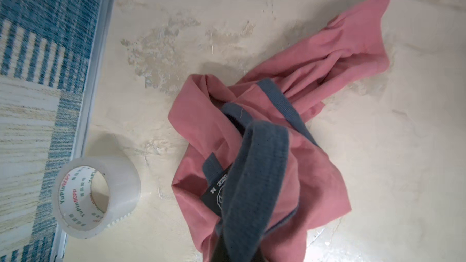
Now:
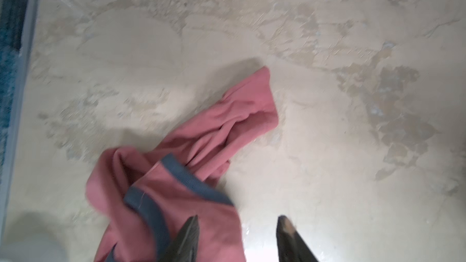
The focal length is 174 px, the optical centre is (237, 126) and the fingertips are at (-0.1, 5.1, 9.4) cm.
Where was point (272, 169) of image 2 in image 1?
[370, 122]
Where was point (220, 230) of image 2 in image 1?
[320, 170]
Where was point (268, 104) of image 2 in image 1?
[377, 44]
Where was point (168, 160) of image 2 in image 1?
[265, 83]
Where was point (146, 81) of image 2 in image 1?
[230, 13]
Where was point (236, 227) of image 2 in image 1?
[336, 171]
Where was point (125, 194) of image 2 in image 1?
[221, 107]
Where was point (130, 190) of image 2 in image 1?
[227, 105]
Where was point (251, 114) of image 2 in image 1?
[354, 54]
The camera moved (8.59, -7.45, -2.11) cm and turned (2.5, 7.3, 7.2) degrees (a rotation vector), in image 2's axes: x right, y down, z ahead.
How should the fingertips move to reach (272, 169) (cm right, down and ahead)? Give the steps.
In image 1: (370, 122)
Lens distortion: small
Corrected for the turn = (370, 122) rotated by (-2.5, -7.3, -7.2) degrees = (337, 116)
Parallax in x = 337 − 272 = 65 px
Pixels from centre = 337 − 237 = 100 px
Depth = (focal length × move right − pixels from centre × move ahead) / parallax = (174 × 8.59 − 100 × (-2.11)) / 65 = (1494.66 − (-211)) / 65 = 1705.66 / 65 = 26.2 cm
Right of the camera ≈ 5.2 cm
Down from the camera ≈ 6.0 cm
From the fingertips = (right, down, depth) − fingertips = (5.2, 6.0, 26.2) − (-0.1, 5.1, 9.4) = (5.3, 0.9, 16.8) cm
Between the fingers? no
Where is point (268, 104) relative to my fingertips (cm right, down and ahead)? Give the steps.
In image 1: (377, 44)
Lens distortion: small
Corrected for the turn = (377, 44) rotated by (-2.5, -7.3, -7.2) degrees = (332, 46)
Parallax in x = 332 − 268 = 64 px
Pixels from centre = 332 − 237 = 95 px
Depth = (focal length × move right − pixels from centre × move ahead) / parallax = (174 × 8.59 − 95 × (-2.11)) / 64 = (1494.66 − (-200.45)) / 64 = 1695.11 / 64 = 26.5 cm
Right of the camera ≈ 4.7 cm
Down from the camera ≈ -3.1 cm
From the fingertips = (right, down, depth) − fingertips = (4.7, -3.1, 26.5) − (-0.1, 5.1, 9.4) = (4.8, -8.2, 17.1) cm
Between the fingers? no
